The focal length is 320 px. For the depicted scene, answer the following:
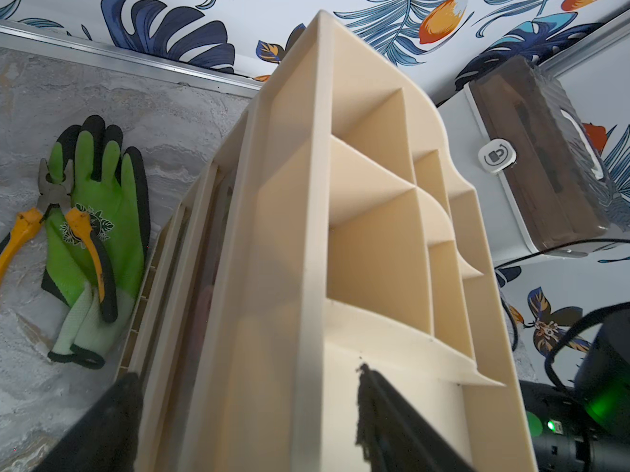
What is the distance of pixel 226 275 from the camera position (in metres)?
0.12

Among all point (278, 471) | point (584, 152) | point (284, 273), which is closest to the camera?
point (278, 471)

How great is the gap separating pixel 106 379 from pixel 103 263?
9.9 centimetres

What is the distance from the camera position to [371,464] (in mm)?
97

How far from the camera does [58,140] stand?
27.9cm

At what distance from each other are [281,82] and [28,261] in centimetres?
28.1

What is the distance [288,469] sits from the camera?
75mm

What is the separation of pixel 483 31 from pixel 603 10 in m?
0.22

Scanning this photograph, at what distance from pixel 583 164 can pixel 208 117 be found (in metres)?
0.59

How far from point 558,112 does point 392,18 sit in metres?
0.34

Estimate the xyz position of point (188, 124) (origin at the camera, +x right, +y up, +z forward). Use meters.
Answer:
(-0.171, 0.140, 0.394)

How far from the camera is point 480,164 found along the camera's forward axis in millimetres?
633

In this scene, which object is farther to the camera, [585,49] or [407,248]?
[585,49]

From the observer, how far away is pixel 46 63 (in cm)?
29.7

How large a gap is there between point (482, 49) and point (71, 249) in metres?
0.75

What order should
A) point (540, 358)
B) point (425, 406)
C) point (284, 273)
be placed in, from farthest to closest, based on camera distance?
point (540, 358) → point (425, 406) → point (284, 273)

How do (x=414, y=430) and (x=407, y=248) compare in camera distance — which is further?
(x=407, y=248)

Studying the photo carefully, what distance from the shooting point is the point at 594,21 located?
26.47 inches

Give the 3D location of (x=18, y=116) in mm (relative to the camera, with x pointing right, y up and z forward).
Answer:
(-304, 114, 267)

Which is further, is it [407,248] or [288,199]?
[407,248]

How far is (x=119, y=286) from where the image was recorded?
280 mm

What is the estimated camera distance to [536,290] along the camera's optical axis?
31.43 inches

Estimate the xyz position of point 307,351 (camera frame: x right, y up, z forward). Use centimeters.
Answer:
(-0.3, -2.7, 8.5)
